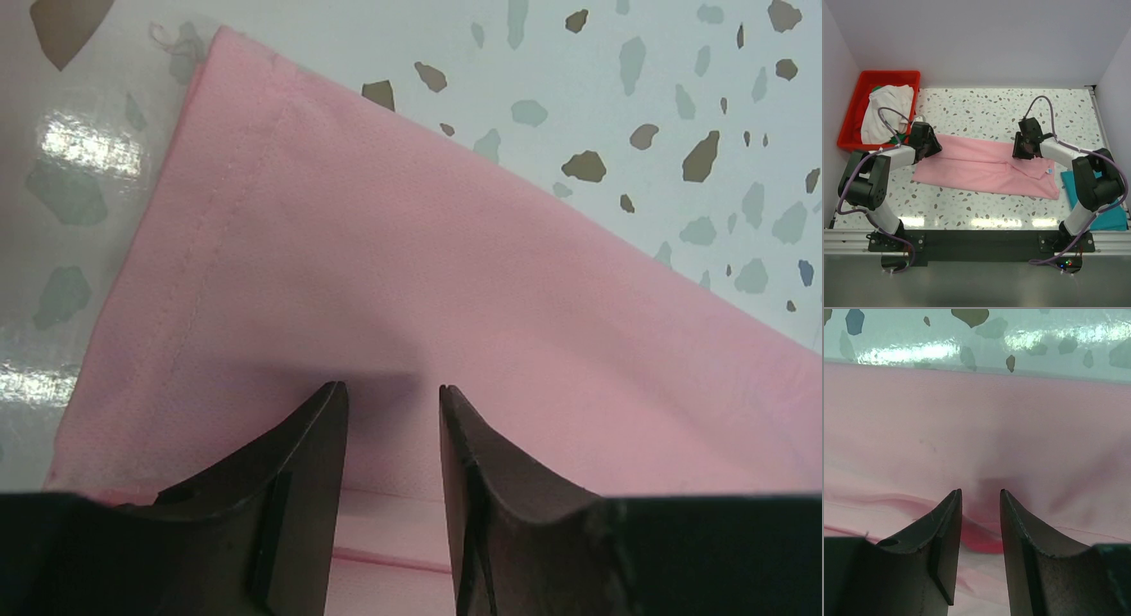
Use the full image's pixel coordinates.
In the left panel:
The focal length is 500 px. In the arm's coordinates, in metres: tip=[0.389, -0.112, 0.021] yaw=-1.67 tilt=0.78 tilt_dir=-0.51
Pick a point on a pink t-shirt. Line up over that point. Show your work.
Pink t-shirt: at (423, 258)
Where the gripper would land: (380, 385)
Gap right in the picture ≈ 0.014 m
Gap up in the picture ≈ 0.040 m
Picture right, in the arm's axes = (cos(yaw), sin(yaw)) = (cos(-1.67), sin(-1.67)) = (-0.099, -0.995)
Picture up, in the arm's axes = (-sin(yaw), cos(yaw)) = (0.995, -0.099)
Move = gap right × picture right + gap up × picture up = 0.014 × (-0.099, -0.995) + 0.040 × (0.995, -0.099) = (0.038, -0.018) m
Target = tip + move = (0.389, -0.112) + (0.038, -0.018) = (0.427, -0.130) m
Distance to move = √(0.038² + (-0.018)²) = 0.042 m
Lined up to begin with (within 0.02 m)? 0.042 ≥ 0.02, so no
